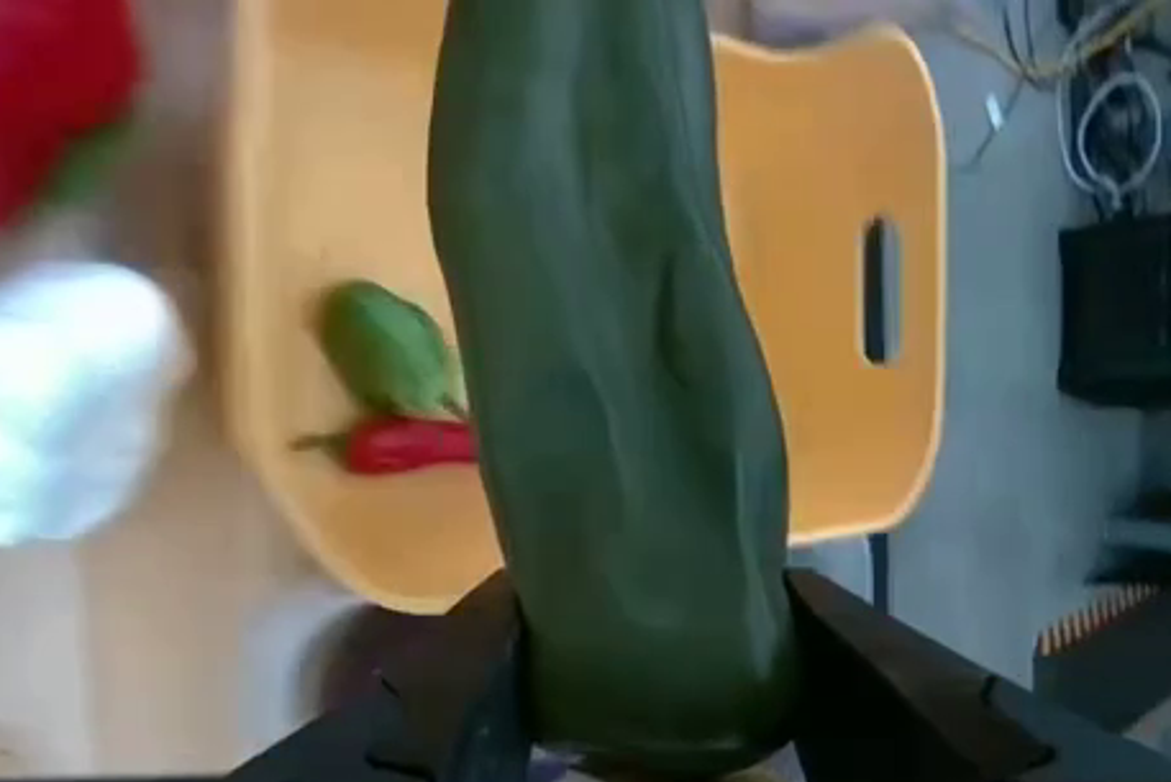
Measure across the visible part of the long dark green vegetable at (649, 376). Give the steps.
Physical size ≈ 3.1 cm
Edges: (471, 410), (761, 355)
Apparent size = √((761 − 471)² + (410 − 355)²) = 295 px
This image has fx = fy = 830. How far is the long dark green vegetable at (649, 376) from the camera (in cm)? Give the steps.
Distance from the camera = focal length × physical size / apparent size = 830 × 3.1 / 295 = 8.7 cm
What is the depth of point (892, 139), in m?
0.26
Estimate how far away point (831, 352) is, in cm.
27.8
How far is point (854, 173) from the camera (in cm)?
26.6
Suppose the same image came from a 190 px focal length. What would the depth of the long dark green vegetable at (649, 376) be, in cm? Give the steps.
Distance from the camera = focal length × physical size / apparent size = 190 × 3.1 / 295 = 2.0 cm
